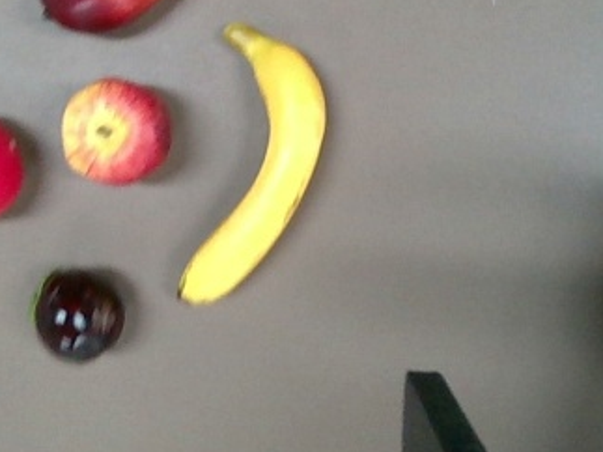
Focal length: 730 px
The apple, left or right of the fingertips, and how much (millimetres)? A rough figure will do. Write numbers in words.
Left: sixty-five millimetres.
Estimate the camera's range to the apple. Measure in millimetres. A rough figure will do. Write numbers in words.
Four hundred forty-seven millimetres.
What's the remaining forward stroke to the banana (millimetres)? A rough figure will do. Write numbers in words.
Three hundred fourteen millimetres.
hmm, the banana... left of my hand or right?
Right.
